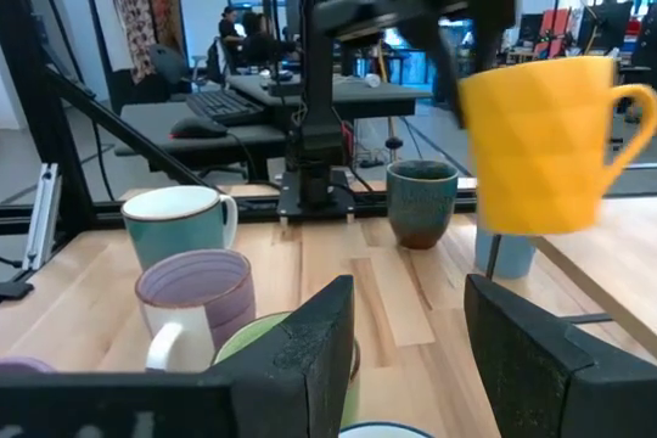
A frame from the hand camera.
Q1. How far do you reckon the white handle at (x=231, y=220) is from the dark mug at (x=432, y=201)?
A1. 25.6 centimeters

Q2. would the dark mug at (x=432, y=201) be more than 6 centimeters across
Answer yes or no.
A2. Yes

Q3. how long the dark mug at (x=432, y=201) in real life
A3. 12.7 centimeters

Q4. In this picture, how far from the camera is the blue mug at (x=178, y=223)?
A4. 38.1 centimeters

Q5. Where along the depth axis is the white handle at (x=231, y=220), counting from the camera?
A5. 48.7 centimeters

